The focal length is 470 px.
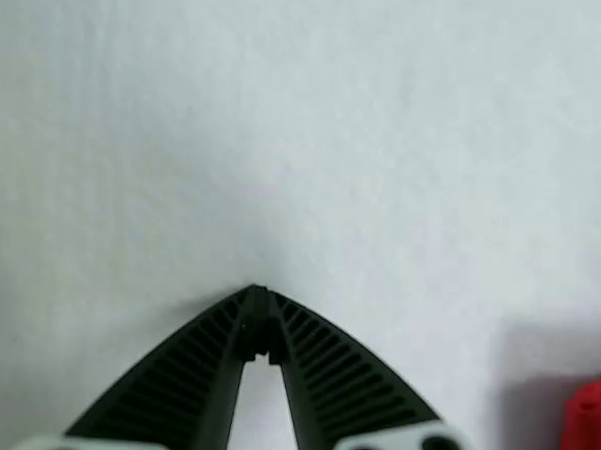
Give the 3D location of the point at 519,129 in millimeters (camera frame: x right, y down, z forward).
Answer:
(57, -25, 123)

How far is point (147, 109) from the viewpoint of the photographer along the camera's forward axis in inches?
4.67

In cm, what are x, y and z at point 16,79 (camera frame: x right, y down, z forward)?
(-7.0, -3.6, 11.5)

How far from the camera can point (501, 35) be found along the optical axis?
0.392ft

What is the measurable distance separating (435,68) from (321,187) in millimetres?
41

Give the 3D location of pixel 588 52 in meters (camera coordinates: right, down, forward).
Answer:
(0.073, -0.044, 0.121)

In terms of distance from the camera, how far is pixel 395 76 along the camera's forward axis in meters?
0.120

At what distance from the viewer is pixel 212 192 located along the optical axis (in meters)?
0.123

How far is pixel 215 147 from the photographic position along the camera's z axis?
12.1 cm

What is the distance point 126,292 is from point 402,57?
0.094 metres

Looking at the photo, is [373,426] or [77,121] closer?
[373,426]

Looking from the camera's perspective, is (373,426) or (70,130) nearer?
(373,426)

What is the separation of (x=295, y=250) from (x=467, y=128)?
0.055m

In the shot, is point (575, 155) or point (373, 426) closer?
point (373, 426)

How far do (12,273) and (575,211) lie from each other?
0.151 metres

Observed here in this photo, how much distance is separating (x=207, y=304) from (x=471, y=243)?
2.92 inches

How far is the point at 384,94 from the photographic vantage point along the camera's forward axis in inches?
4.77

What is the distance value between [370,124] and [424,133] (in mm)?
14

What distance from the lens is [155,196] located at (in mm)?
122

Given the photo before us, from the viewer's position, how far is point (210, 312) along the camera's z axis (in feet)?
0.367

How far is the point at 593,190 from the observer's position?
12.7 centimetres
